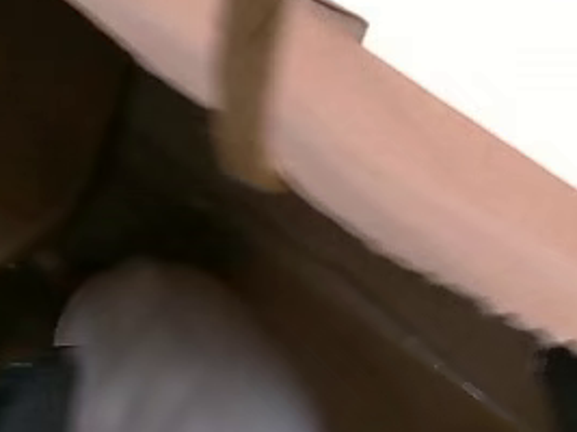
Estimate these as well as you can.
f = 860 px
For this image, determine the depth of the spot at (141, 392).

Seen from the camera, the spot at (141, 392) lies at a depth of 6 in.

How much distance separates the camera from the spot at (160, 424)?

From where the picture was taken, the spot at (160, 424) is about 6 in away.

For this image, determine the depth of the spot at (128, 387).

Along the camera's viewing axis, the spot at (128, 387) is 5 in out.

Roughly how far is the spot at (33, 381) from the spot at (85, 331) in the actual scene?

Measured in 3D, the distance from the spot at (33, 381) to the spot at (85, 331) is 2 in.

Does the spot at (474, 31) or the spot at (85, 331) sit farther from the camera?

Between the spot at (474, 31) and the spot at (85, 331), the more distant from the lens is the spot at (474, 31).

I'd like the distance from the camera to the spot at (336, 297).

From the viewpoint of this photo, the spot at (336, 297) is 8 in away.

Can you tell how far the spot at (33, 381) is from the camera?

The z-distance from the camera to the spot at (33, 381) is 3 in.

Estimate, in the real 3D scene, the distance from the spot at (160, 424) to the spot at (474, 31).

A string stretched from the spot at (160, 424) to the spot at (474, 31) would measure 11 in.

